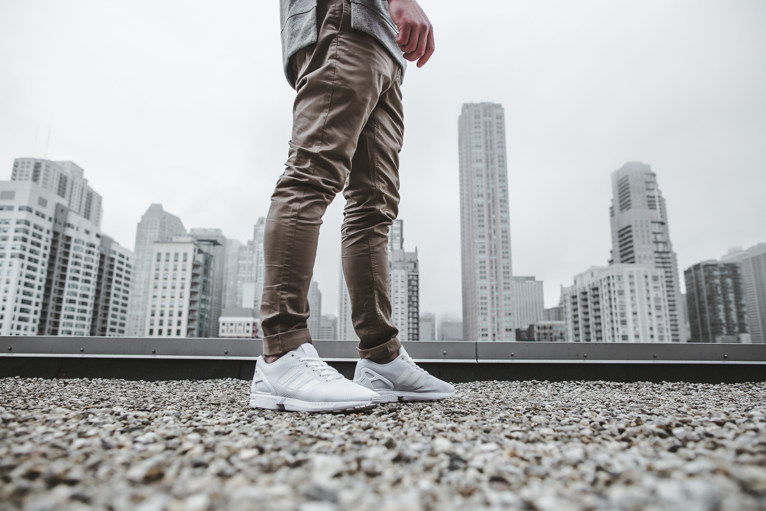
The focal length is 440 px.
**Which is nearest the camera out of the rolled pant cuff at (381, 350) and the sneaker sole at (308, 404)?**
The sneaker sole

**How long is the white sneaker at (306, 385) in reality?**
Around 28 centimeters

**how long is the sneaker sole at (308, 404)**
Around 27 centimeters

